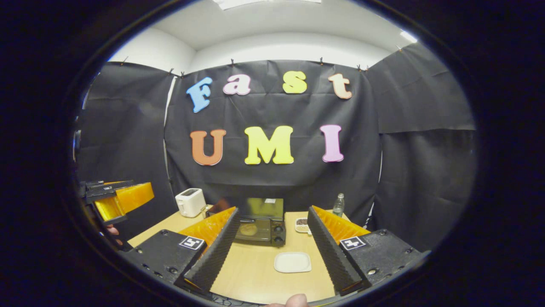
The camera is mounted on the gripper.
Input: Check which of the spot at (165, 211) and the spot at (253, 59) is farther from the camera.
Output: The spot at (253, 59)
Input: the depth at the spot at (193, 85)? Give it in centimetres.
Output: 91.1 cm
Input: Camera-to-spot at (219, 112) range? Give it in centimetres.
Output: 98.0 cm
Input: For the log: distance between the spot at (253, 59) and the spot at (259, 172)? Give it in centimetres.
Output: 120.2 cm
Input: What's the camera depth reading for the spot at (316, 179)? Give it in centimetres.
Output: 94.8 cm
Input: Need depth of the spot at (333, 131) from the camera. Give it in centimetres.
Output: 94.2 cm
